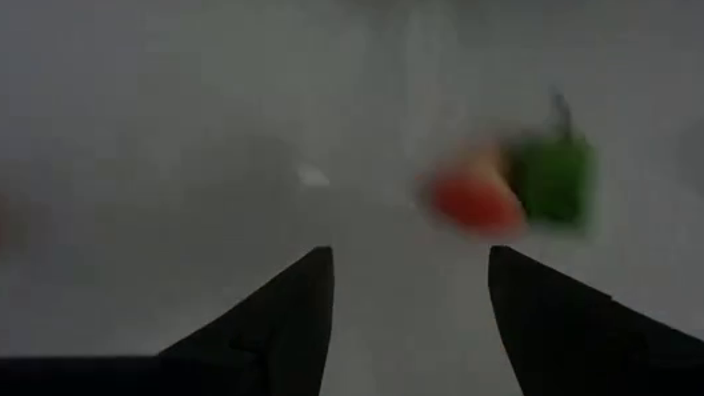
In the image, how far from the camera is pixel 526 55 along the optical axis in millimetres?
180

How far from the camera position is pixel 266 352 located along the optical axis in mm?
59

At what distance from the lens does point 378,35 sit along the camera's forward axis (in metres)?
0.16

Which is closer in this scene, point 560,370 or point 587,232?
point 560,370

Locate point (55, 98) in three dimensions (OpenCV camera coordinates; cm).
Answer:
(-9.1, -3.1, 13.6)

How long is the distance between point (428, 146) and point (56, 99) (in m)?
0.13

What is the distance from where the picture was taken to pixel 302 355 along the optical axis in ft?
0.25

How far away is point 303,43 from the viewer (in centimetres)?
15.5

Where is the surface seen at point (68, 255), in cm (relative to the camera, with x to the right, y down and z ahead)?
(-8.9, 1.8, 14.0)

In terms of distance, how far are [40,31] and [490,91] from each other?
0.16 metres

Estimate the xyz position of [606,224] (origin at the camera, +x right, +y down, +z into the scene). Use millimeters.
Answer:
(121, 13, 198)

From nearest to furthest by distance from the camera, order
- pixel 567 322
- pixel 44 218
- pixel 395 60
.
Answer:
1. pixel 567 322
2. pixel 44 218
3. pixel 395 60

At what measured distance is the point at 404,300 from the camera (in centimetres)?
17.3

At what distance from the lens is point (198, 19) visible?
5.73 inches

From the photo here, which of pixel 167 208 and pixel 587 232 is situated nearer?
pixel 167 208

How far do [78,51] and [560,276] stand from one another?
0.494ft

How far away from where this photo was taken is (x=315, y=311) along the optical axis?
8.4cm

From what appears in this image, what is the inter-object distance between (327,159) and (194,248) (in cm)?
5.6

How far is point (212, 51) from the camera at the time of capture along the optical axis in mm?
147

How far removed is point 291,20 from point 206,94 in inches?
1.57

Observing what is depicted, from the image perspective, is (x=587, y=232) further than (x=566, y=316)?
Yes

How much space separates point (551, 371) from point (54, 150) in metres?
0.15

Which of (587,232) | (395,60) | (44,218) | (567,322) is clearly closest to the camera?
(567,322)
